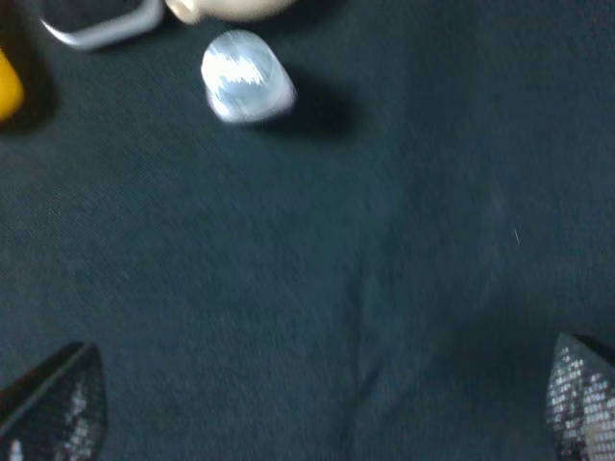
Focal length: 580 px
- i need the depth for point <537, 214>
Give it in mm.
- ~361 mm
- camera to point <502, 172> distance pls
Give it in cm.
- ~35.6 cm
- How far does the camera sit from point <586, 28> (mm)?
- ~347 mm
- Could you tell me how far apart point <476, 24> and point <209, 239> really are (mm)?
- ~200 mm
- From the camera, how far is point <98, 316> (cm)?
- ~35.3 cm
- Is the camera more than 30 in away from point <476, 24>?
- Nope
